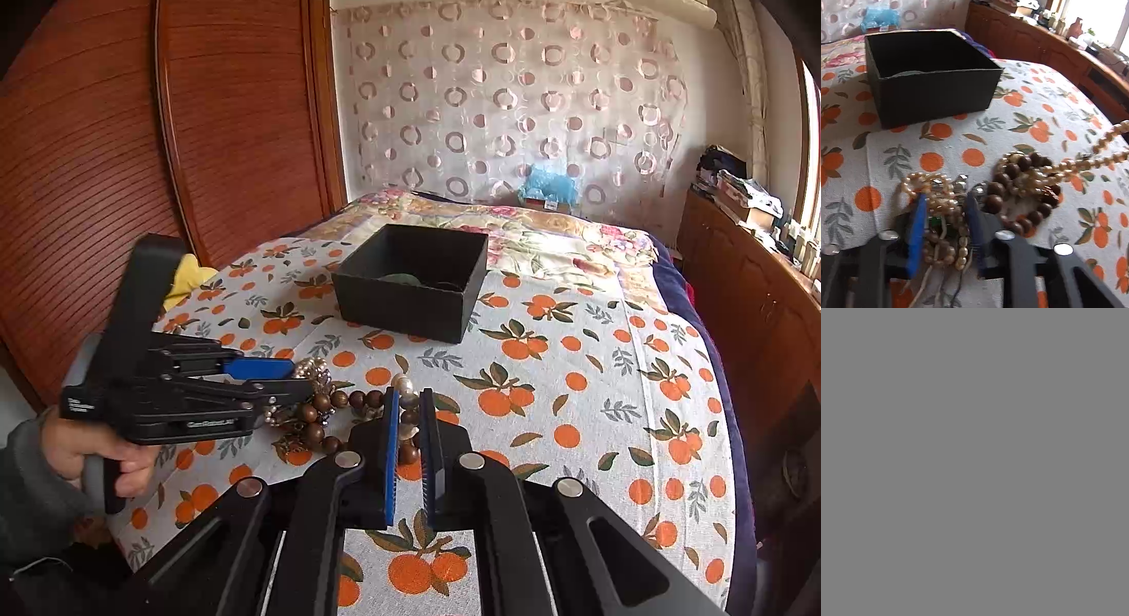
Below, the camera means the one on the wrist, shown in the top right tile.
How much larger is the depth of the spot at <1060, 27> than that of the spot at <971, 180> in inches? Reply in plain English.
The camera's distance to the spot at <1060, 27> is greater than its distance to the spot at <971, 180> by 44.8 inches.
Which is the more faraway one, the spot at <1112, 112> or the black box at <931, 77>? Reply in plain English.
Comparing the spot at <1112, 112> with the black box at <931, 77>, the object at greater depth is the spot at <1112, 112>.
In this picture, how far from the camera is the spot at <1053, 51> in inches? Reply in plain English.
The scene depth at the spot at <1053, 51> is 47.7 inches.
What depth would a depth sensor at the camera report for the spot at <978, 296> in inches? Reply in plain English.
The spot at <978, 296> appears at a camera distance of 4.1 inches.
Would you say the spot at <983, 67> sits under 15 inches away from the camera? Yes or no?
yes
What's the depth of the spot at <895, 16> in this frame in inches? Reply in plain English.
From the lens, the spot at <895, 16> is about 55.7 inches away.
